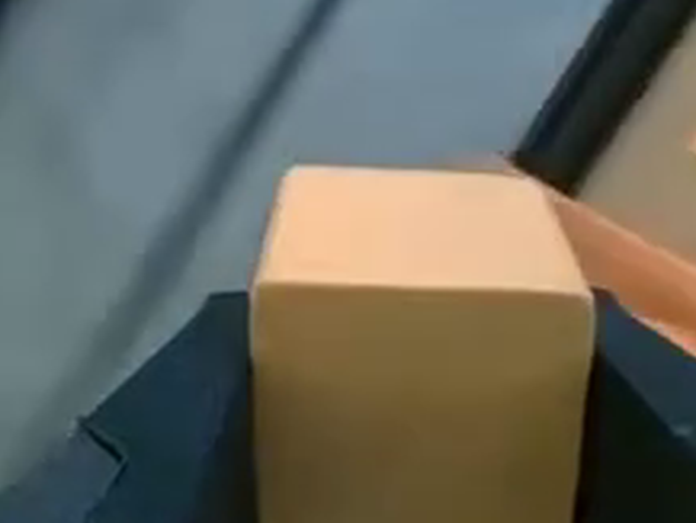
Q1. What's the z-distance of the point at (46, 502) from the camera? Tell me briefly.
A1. About 7 centimetres.

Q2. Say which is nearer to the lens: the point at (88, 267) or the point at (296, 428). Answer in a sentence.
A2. The point at (296, 428) is nearer.

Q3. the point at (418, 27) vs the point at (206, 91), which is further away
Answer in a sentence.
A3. It would be the point at (206, 91).

